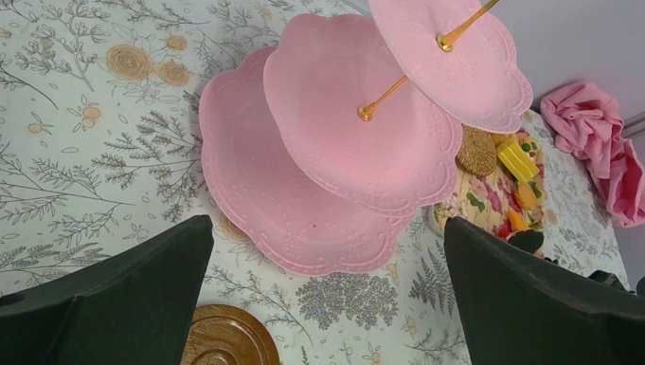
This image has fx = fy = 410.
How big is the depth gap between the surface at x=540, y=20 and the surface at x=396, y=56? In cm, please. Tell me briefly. Around 38.8 cm, I think.
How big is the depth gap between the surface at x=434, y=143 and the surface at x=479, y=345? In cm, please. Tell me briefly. Around 27.5 cm, I think.
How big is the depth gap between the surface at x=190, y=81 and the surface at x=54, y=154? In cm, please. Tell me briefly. Around 8.7 cm, I think.
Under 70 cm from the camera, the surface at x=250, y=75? Yep
